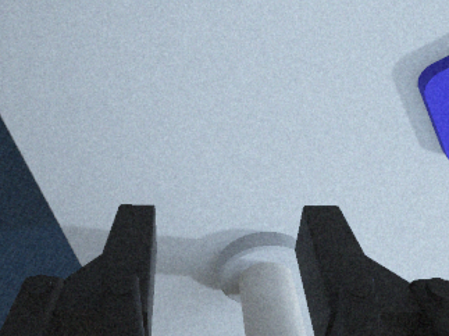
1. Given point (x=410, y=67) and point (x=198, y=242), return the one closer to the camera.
point (x=410, y=67)
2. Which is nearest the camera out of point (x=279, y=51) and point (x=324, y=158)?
point (x=279, y=51)
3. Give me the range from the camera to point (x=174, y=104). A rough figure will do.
38 centimeters
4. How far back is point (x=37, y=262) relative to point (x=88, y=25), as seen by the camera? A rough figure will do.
145 centimeters
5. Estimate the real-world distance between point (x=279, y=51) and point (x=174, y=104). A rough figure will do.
9 centimeters
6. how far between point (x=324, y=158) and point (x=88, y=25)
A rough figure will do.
22 centimeters
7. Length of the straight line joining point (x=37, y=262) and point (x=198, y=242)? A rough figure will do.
149 centimeters
